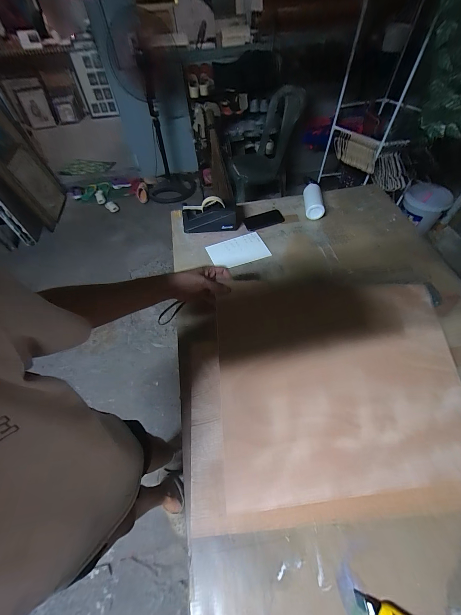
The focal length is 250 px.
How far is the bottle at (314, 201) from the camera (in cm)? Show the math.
Endpoints: (311, 182), (315, 220)
True size ≈ 15.0 cm
Apparent size = √((315 − 311)² + (220 − 182)²) = 38 px
Distance = focal length × true size ÷ apparent size = 250 × 15.0 ÷ 38 = 98.7 cm
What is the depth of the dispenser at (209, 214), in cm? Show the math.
Endpoints: (181, 214), (236, 214)
True size ≈ 20.3 cm
Apparent size = 236 − 181 = 55 px
Distance = focal length × true size ÷ apparent size = 250 × 20.3 ÷ 55 = 92.3 cm
